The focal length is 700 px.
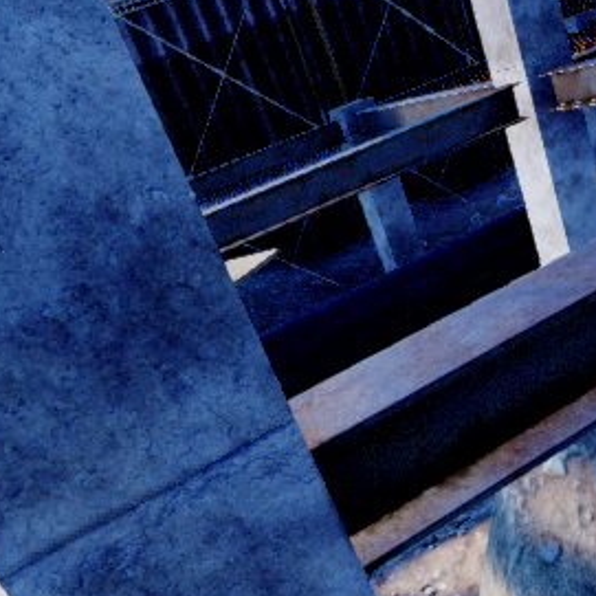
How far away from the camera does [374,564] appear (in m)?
1.69

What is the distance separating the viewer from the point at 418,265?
990 centimetres

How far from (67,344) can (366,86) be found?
16.2m

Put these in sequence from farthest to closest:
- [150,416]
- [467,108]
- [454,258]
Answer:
1. [454,258]
2. [467,108]
3. [150,416]

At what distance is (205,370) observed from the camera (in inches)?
53.8

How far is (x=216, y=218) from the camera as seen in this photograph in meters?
6.67

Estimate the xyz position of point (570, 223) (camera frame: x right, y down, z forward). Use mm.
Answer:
(3053, -816, 7581)

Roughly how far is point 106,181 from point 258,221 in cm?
554

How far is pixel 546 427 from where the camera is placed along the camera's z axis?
6.31 ft

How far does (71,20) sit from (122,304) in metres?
0.46

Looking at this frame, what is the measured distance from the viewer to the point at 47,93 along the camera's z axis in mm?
1224

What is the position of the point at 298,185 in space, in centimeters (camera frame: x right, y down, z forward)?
(4, -104, 686)

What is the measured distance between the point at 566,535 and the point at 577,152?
195 inches

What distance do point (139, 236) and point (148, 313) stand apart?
14cm

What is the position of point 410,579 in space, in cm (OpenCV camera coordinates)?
(122, 305, 726)

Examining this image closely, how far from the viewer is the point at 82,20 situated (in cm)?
123

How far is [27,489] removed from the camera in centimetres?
130

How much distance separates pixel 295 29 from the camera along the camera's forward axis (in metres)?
16.0

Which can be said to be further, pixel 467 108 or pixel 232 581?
pixel 467 108

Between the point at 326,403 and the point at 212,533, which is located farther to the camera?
the point at 326,403

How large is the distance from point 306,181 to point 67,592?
5.80 meters

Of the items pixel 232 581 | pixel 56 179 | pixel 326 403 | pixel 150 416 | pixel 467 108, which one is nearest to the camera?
pixel 56 179
